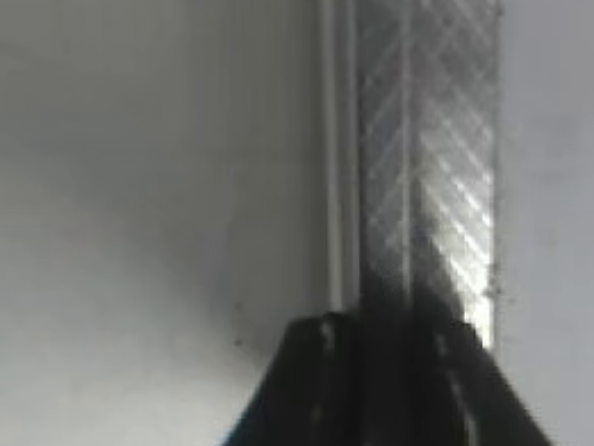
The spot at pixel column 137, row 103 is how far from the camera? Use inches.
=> 4
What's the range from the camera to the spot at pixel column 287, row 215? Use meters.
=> 0.12
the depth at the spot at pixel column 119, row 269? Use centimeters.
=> 12
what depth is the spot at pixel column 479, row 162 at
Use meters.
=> 0.11
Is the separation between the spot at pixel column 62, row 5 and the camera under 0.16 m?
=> yep
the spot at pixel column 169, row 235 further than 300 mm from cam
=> nope
